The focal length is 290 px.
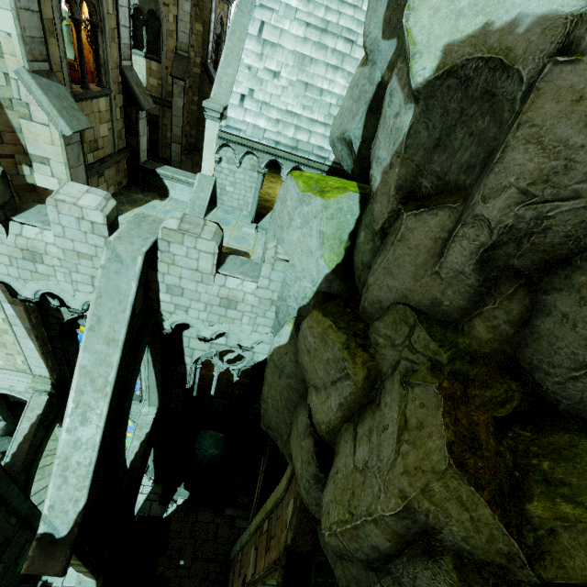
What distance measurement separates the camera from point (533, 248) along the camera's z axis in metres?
3.49

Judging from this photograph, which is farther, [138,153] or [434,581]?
[138,153]

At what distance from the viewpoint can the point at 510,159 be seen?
3.23m

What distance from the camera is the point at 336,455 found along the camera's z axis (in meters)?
5.25

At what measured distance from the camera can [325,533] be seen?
166 inches

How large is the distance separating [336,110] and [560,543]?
1318 centimetres

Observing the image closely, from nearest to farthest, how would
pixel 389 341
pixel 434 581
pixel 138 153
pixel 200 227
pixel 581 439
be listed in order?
pixel 434 581, pixel 581 439, pixel 389 341, pixel 200 227, pixel 138 153

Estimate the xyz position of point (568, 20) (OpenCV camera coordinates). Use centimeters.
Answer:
(266, -264, 284)

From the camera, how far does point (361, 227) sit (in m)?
5.95

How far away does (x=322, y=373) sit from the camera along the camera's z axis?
5.84 meters

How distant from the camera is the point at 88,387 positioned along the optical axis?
6645mm

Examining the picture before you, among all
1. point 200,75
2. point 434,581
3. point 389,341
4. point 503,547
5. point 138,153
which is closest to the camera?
point 503,547

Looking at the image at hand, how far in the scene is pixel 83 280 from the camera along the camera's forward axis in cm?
752

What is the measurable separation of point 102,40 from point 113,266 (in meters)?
7.35

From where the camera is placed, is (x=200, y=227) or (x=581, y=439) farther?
(x=200, y=227)

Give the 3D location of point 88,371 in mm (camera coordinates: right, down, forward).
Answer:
(-4622, 1747, 6617)

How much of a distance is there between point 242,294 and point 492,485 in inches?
238

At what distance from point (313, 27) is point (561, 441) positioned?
14974 mm

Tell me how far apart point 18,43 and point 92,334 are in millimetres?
6334

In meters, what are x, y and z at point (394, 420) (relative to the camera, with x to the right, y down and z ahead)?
(1.41, 1.77, 4.08)

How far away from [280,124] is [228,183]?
10.1 ft

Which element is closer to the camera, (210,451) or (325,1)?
(325,1)

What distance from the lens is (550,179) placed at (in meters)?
3.03
